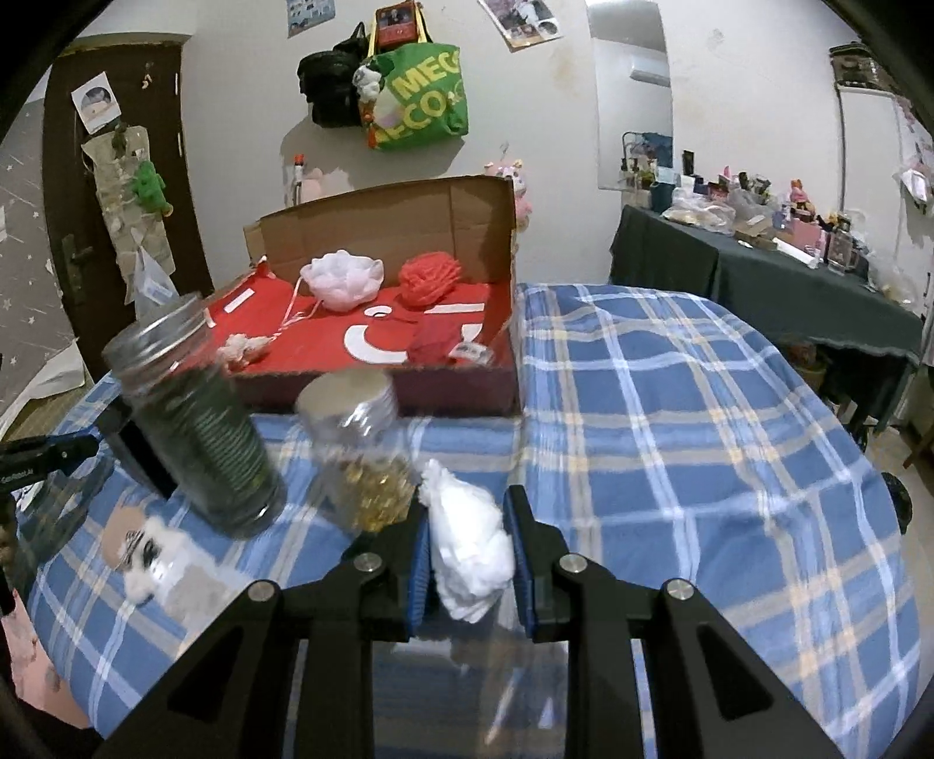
Q: If you covered the right half of this photo with your hand, would most of the tall dark-filled jar still be visible?
(A) no
(B) yes
A: (B)
Q: If the tall dark-filled jar were pushed sideways until it fit snugly against the white soft wad, which way would it travel in the photo, left or right?
(A) left
(B) right
A: (B)
Q: Which of the pale pink puff near (342, 280) or the tall dark-filled jar sits with a smaller gap to the image's lower border?
(A) the pale pink puff
(B) the tall dark-filled jar
A: (B)
Q: Ranking the objects by how close they appear to the image's bottom edge, closest first, does the white soft wad rank above the tall dark-filled jar?
(A) no
(B) yes
A: (B)
